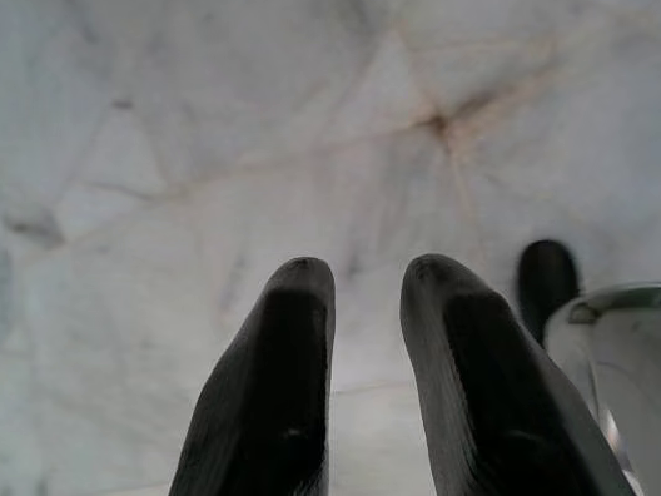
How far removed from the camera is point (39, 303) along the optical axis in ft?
2.777

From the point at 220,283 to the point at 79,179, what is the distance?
1.033ft

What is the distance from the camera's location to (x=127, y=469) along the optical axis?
807mm

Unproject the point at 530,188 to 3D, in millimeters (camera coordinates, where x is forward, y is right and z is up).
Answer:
(633, 251, 75)

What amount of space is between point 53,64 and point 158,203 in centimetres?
32.1

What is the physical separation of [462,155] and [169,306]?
0.486 meters

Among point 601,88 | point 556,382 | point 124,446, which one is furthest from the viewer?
point 124,446

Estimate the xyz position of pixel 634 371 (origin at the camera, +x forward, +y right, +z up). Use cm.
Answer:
(21.6, 13.0, -5.3)

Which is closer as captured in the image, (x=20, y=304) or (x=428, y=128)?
(x=428, y=128)

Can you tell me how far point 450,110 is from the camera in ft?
2.162

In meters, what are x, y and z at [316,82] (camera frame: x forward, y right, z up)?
(0.709, -0.021, 0.235)

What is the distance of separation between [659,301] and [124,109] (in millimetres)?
791

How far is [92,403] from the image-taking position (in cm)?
82.3

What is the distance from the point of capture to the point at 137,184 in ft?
2.642

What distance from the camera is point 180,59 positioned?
79.9cm

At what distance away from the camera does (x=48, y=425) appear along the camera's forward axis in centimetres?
84.2

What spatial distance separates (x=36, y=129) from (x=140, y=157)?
0.211 metres

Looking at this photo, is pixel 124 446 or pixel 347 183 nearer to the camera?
pixel 347 183

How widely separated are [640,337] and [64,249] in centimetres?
84.3

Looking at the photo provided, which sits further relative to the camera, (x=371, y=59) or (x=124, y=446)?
(x=124, y=446)

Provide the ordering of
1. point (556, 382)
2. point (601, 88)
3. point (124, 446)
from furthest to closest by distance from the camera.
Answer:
point (124, 446) → point (601, 88) → point (556, 382)

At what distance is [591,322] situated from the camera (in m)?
0.283

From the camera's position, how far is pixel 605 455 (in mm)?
62
